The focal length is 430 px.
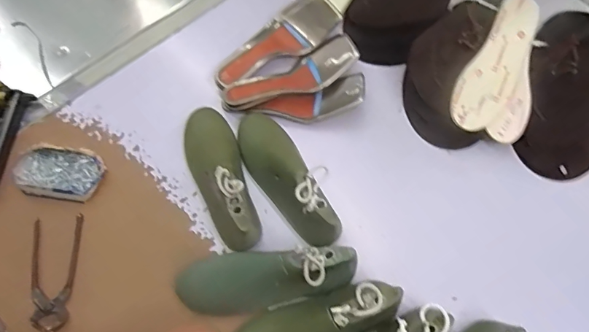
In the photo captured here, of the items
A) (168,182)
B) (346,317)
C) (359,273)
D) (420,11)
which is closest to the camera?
(346,317)

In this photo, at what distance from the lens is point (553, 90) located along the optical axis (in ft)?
2.31

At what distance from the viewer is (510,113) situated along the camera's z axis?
0.70 meters

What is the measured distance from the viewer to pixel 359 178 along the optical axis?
70.3cm

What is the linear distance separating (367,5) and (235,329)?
61.0 cm

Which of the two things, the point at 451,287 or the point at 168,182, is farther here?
the point at 168,182

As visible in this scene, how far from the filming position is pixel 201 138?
27.62 inches

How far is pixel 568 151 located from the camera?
0.69 m

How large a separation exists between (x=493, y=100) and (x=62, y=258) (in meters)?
0.71

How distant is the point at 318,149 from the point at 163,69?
32.9 centimetres

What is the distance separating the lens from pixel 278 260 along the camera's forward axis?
1.816 ft

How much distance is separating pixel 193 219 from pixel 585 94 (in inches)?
25.11

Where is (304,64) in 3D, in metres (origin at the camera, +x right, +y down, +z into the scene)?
(0.016, -0.177, 0.777)

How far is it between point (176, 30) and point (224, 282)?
19.76 inches

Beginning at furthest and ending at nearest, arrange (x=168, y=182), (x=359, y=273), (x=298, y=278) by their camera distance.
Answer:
(x=168, y=182) > (x=359, y=273) > (x=298, y=278)

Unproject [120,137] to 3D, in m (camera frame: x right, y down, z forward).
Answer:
(-0.292, -0.047, 0.721)

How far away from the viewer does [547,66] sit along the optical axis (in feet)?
2.36

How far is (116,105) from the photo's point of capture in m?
0.77

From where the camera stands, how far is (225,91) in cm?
73.8

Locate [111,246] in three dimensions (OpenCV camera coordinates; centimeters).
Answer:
(-28.2, 12.4, 65.1)

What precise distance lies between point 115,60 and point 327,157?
17.01 inches

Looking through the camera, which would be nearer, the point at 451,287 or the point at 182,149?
the point at 451,287

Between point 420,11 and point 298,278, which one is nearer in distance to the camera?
point 298,278
